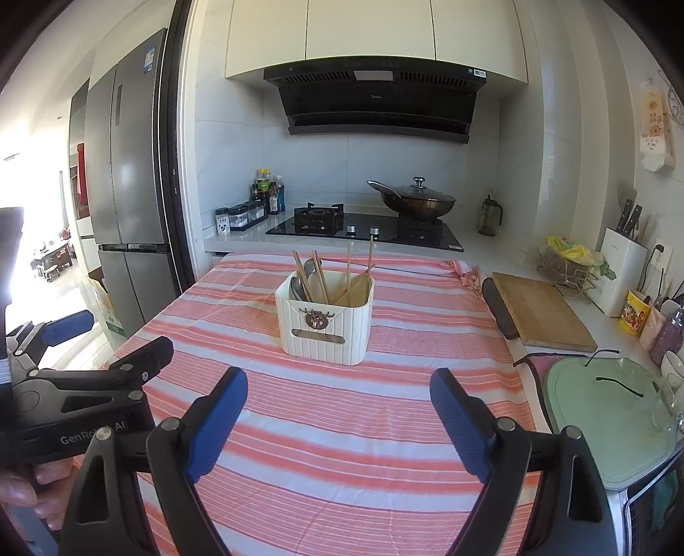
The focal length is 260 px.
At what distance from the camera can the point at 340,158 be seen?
4.018 feet

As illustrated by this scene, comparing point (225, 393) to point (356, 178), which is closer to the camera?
point (225, 393)

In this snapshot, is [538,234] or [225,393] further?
[538,234]

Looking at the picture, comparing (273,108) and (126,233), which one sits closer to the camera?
(126,233)

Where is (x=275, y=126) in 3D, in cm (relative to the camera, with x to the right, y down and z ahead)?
(-33.9, -92.7, 119.0)

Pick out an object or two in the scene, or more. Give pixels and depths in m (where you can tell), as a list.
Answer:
- wooden cutting board (541,310): 0.472 m
- cream ribbed utensil holder (327,323): 0.424 m
- pale green glass lid (611,411)
- lidded wok (417,201): 0.878 m
- pink-and-white striped table (342,428): 0.346 m
- knife block (622,274)

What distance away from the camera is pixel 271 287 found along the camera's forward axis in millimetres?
709

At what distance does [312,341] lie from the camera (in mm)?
453

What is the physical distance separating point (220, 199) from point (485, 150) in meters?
1.295

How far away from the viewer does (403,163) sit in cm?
116.8

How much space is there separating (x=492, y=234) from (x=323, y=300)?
101.3 cm

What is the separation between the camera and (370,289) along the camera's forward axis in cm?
46.7

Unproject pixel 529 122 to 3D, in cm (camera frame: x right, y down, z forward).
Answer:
(73.4, -66.5, 63.0)

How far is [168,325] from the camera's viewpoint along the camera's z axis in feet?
1.780

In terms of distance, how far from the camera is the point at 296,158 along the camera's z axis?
1.264 metres

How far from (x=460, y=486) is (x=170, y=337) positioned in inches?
24.22

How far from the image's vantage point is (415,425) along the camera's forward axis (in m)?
0.346

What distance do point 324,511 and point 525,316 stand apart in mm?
520
